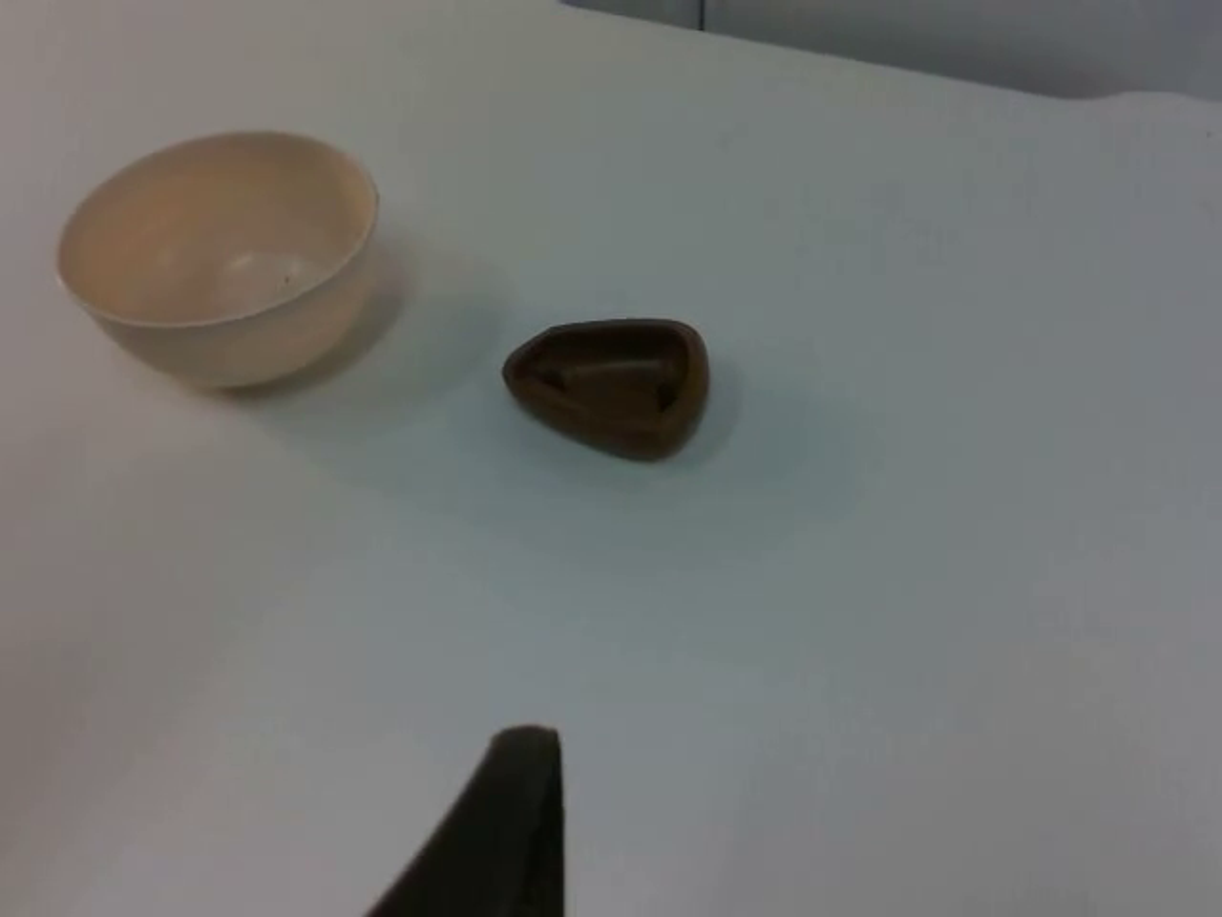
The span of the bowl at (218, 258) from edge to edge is 13.9cm.
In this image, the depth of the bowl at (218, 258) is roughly 60.6cm.
